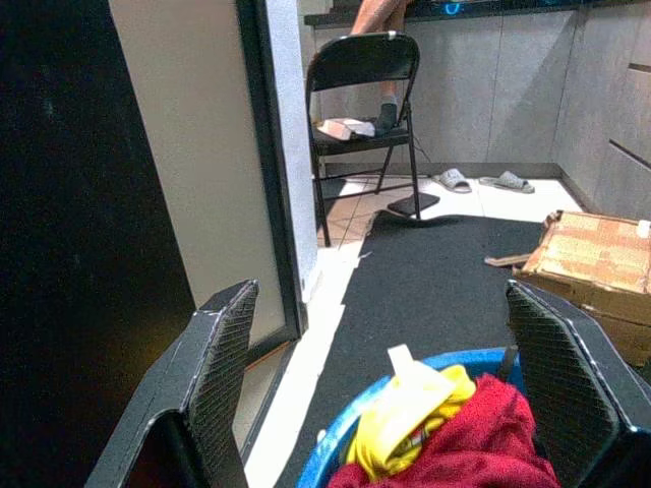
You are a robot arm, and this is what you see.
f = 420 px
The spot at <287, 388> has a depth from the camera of 0.97 m.
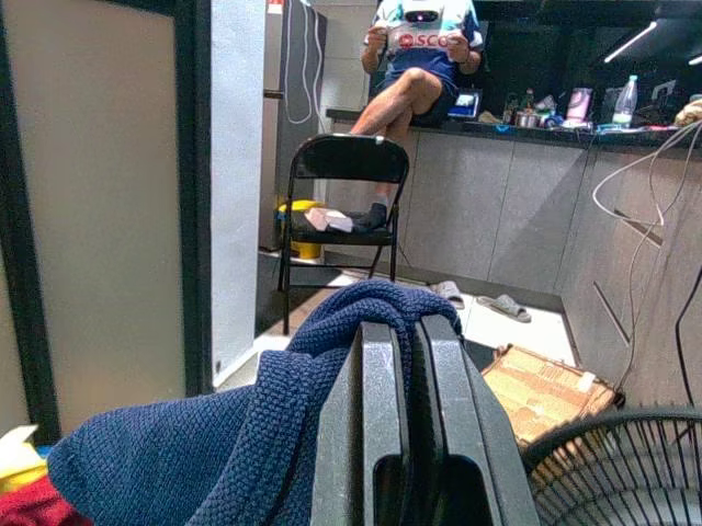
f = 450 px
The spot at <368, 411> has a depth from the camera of 0.07 m.
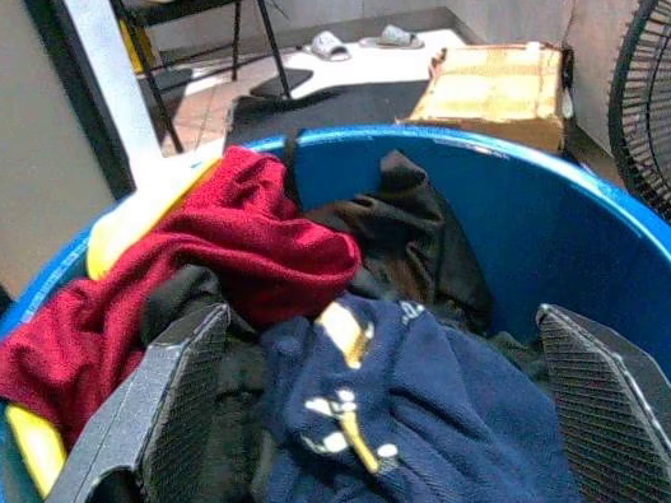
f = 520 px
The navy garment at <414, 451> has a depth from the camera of 0.19 m.
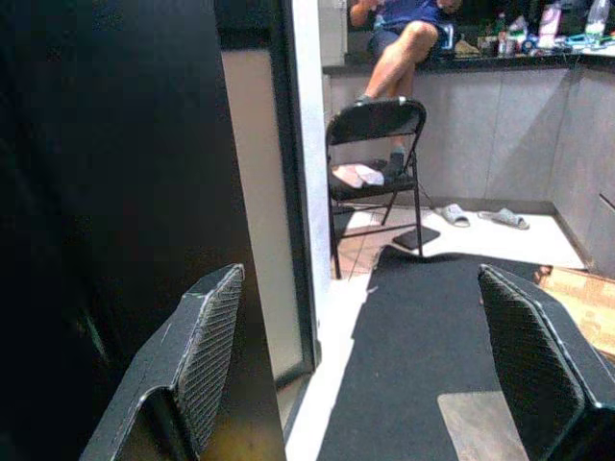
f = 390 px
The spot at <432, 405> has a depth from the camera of 1.07 m.
